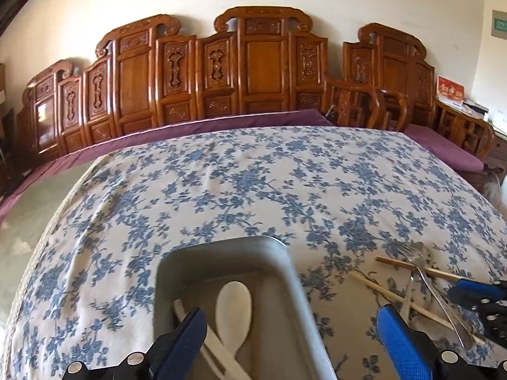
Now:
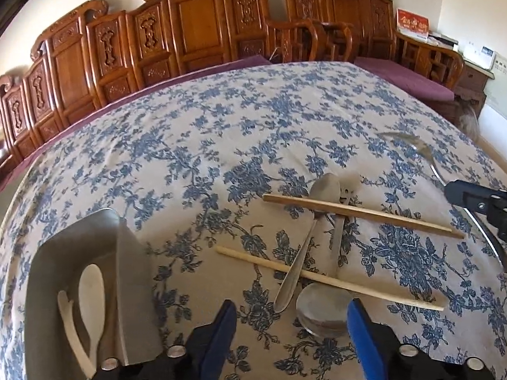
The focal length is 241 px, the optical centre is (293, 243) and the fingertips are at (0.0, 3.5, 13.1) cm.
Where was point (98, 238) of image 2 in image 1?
[243, 260]
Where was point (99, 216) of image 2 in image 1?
[255, 242]
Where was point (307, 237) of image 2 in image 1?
[408, 284]
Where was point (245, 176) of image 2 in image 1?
[355, 232]
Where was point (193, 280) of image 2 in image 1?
[332, 307]
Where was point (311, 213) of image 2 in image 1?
[409, 270]
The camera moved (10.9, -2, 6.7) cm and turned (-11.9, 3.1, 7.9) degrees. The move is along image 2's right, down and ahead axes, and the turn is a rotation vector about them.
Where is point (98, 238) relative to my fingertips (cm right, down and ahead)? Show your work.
Match in image 1: (243, 260)
Lens distortion: too large to triangulate
Estimated depth ≈ 16.4 cm
Right of the camera ≈ -17.5 cm
Down from the camera ≈ -0.5 cm
Offset = (right, down, depth) - fingertips = (-17.5, -0.5, 16.4) - (0.0, 3.5, 13.1) = (-17.5, -4.0, 3.3) cm
Would closing now pinch that exact spot? no
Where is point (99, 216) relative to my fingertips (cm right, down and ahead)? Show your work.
Match in image 1: (255, 242)
Lens distortion: too large to triangulate
Estimated depth ≈ 15.0 cm
Right of the camera ≈ -15.9 cm
Down from the camera ≈ -2.3 cm
Offset = (right, down, depth) - fingertips = (-15.9, -2.3, 15.0) - (0.0, 3.5, 13.1) = (-15.9, -5.8, 1.9) cm
Would closing now pinch that exact spot? no
